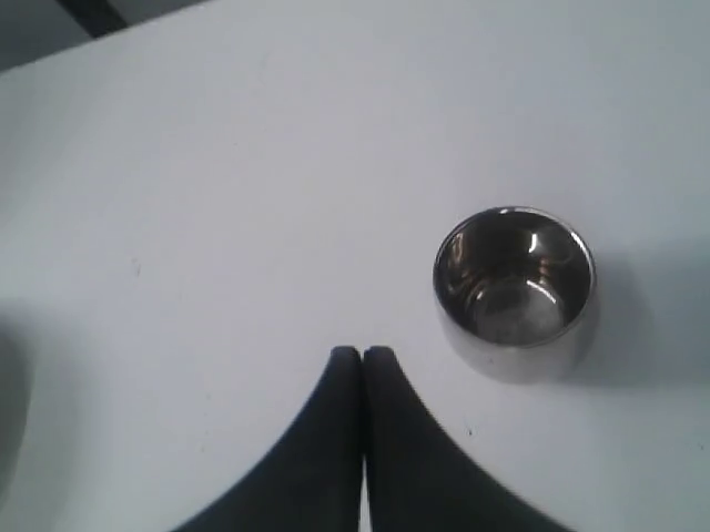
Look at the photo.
From the camera's viewpoint, is pixel (525, 408) closer in than pixel (64, 426)?
yes

what is distance of pixel (189, 145) to the camera
Measure in metres. No need to be exact. Tell me briefly.
It's 0.47 meters away.

Estimate the distance that separates pixel (64, 426) and pixel (525, 408). Measure in metres. No need to be exact. Tell me briefly.
That's roughly 0.29 meters.

Pixel (602, 382) is less than 0.7 meters from camera, true?
yes

Is it more than 0.18 meters from the camera to pixel (323, 197)?
yes

